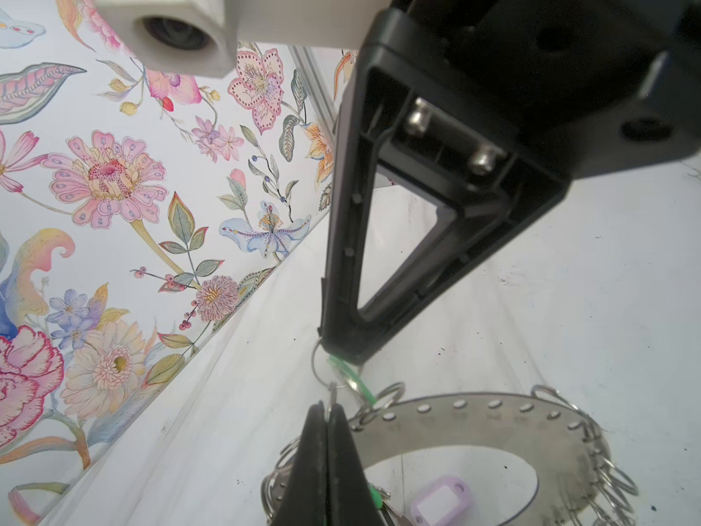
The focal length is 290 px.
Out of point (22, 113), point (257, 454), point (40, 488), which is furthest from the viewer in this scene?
point (40, 488)

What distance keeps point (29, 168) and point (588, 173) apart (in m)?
0.573

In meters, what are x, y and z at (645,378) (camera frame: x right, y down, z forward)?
(0.216, 0.080, 0.240)

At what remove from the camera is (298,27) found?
0.306 ft

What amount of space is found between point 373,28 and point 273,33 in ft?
0.131

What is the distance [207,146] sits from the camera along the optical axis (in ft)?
1.754

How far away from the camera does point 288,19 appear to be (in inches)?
3.52

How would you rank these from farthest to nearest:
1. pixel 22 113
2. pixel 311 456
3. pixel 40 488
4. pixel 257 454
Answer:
pixel 40 488 > pixel 22 113 > pixel 257 454 > pixel 311 456

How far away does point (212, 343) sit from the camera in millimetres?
504

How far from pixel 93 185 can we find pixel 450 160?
53.2 centimetres

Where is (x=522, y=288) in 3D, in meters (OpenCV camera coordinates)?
(0.185, 0.025, 0.340)

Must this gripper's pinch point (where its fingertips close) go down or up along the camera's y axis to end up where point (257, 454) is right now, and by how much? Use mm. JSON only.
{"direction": "down", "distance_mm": 142}

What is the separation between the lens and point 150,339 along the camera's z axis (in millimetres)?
479

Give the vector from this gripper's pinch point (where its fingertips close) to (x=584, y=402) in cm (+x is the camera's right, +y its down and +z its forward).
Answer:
(18.5, 5.0, 14.7)

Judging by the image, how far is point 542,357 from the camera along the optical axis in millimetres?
277

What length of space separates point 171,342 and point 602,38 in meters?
0.603

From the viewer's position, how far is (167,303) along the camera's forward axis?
1.626ft

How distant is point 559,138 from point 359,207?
5.0cm

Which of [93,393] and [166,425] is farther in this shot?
[93,393]

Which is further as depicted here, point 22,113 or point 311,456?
point 22,113

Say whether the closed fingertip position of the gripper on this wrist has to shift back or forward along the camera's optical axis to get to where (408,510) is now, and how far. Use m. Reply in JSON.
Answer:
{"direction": "forward", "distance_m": 0.135}

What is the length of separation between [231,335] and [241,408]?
0.155 meters

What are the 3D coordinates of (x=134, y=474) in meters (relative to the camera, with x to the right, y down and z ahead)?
(-0.272, 0.249, 0.354)

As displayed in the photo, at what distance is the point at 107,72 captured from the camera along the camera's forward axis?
41.3 cm

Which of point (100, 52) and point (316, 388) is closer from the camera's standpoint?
point (316, 388)

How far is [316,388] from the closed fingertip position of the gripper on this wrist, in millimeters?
267

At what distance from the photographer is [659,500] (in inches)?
7.59
